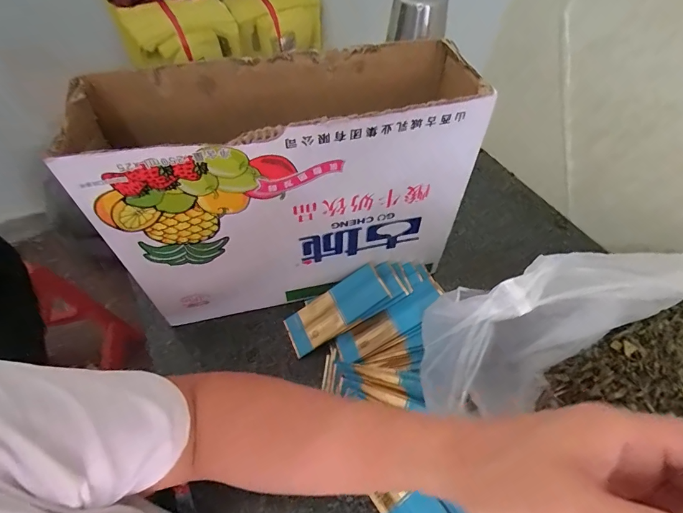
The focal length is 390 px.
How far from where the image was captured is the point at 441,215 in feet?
1.40

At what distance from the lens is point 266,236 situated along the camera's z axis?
0.39 m

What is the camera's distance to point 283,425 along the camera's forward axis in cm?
28.2

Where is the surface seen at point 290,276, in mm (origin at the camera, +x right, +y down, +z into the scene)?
(-59, 24, 450)

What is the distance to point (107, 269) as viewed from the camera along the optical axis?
133.0 cm

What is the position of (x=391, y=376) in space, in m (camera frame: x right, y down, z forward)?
(0.051, 0.122, 0.391)

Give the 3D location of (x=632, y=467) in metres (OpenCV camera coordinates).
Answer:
(0.130, 0.094, 0.172)

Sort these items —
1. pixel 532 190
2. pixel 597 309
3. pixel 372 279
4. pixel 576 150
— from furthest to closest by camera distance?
pixel 532 190
pixel 576 150
pixel 372 279
pixel 597 309

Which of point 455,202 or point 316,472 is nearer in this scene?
point 316,472

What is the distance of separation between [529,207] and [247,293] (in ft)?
1.49

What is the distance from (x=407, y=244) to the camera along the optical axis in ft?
1.50

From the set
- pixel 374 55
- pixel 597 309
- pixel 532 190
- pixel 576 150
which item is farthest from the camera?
pixel 532 190

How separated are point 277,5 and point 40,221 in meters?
1.25

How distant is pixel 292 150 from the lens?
31.0 centimetres

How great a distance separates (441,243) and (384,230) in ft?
0.29

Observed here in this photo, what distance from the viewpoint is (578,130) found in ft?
1.76

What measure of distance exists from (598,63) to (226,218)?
49.0 cm

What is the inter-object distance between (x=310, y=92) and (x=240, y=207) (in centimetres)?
15.2

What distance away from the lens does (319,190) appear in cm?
35.5

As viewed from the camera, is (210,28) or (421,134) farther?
(210,28)

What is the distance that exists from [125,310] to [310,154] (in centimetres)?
135.3

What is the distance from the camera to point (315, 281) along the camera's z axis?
46.9 centimetres
